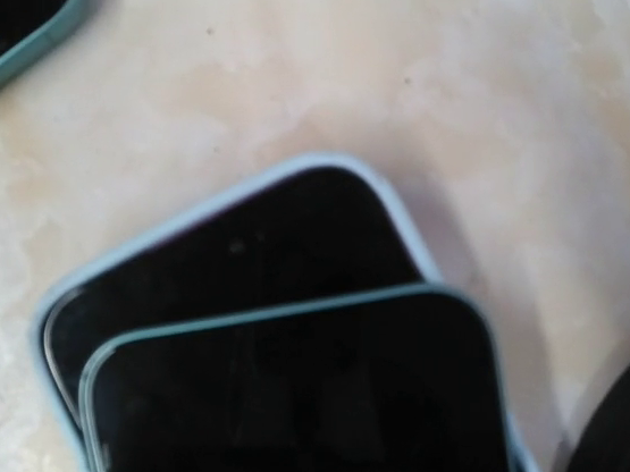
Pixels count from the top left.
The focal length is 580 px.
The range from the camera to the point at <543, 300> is 13 cm.
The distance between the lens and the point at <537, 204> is 13 cm.
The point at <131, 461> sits 9 cm from the camera.
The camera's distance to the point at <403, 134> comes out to 13 cm.
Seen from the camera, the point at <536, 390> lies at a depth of 13 cm.
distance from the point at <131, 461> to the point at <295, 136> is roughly 7 cm
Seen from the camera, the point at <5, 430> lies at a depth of 12 cm.
